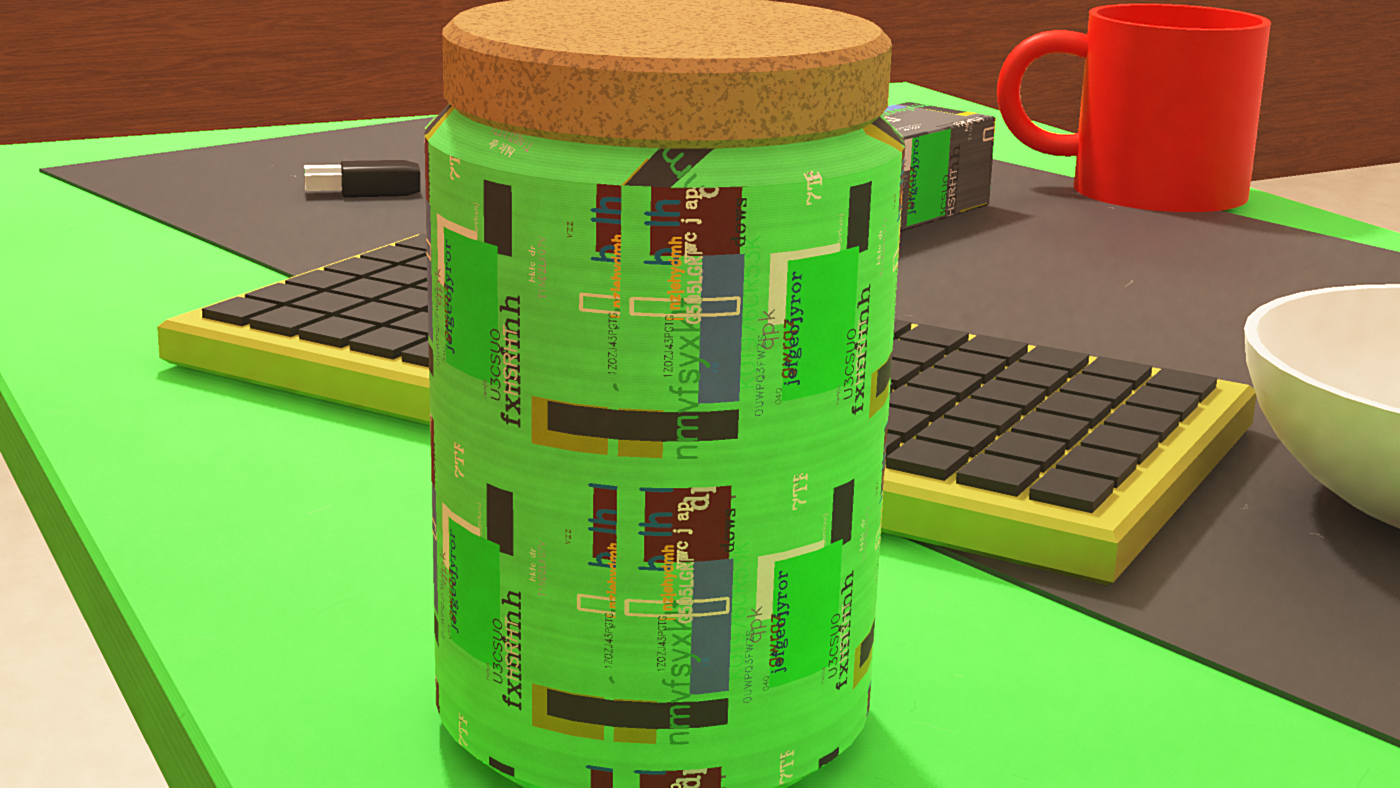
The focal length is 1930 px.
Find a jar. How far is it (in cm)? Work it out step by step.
Pixel: (659, 386)
Endpoints: (430, 394), (889, 394)
Size in the image = 889 - 430 = 459 px
Actual size ≈ 8.4 cm
Depth = focal length · actual size / size in the image = 1930 · 8.4 / 459 = 35.3 cm
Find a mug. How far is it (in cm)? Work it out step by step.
Pixel: (1154, 104)
Endpoints: (997, 86), (1258, 118)
Size in the image = √((1258 - 997)² + (118 - 86)²) = 263 px
Actual size ≈ 11.1 cm
Depth = focal length · actual size / size in the image = 1930 · 11.1 / 263 = 81.5 cm
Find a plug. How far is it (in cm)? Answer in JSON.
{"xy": [365, 178], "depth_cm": 79.5}
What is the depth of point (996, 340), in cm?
57.9
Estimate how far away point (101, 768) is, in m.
1.735
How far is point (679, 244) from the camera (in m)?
0.316
